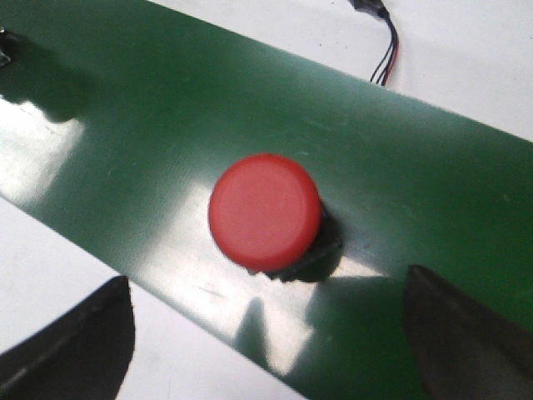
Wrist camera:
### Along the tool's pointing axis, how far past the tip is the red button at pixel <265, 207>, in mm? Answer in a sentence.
Looking down the gripper's axis, the fingertips are behind the red button at pixel <265, 207> by 16 millimetres.

